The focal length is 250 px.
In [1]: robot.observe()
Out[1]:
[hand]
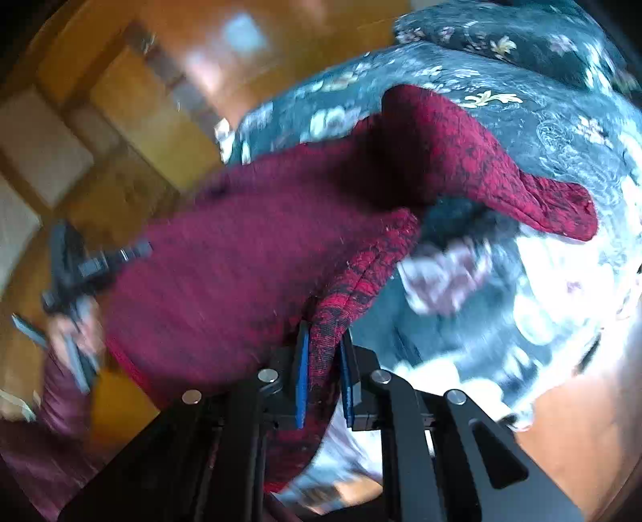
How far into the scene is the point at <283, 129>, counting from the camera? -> roughly 71.0cm
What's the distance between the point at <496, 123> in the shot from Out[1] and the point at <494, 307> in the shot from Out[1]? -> roughly 38.7cm
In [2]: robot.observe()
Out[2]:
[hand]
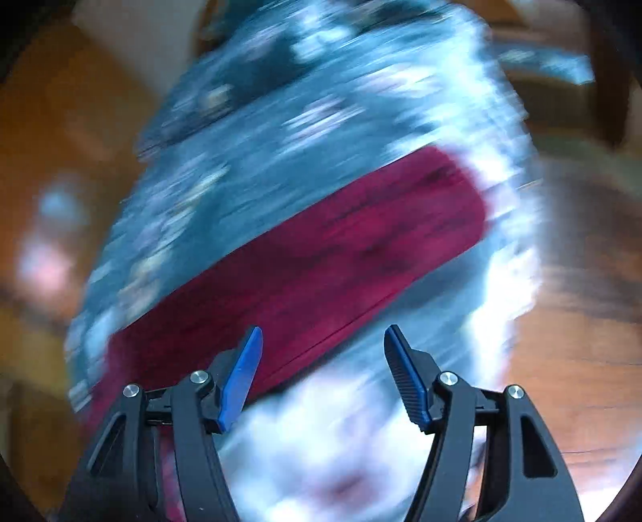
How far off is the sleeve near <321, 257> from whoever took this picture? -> roughly 18.6cm
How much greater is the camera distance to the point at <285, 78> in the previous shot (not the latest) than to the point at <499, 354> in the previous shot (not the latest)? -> roughly 148.1cm
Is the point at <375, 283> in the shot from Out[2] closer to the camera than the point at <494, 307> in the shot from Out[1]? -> yes
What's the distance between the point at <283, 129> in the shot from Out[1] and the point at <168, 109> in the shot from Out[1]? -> roughly 231.8cm
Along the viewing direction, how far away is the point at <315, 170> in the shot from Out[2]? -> roughly 23.5cm
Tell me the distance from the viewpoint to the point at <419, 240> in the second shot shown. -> roughly 16.3cm
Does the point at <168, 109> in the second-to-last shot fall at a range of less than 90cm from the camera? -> no
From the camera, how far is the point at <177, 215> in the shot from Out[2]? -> roughly 40.7cm
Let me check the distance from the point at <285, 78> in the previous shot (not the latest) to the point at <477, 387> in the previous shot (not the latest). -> roughly 236.5cm
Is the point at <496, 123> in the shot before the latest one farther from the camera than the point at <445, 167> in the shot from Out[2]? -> yes
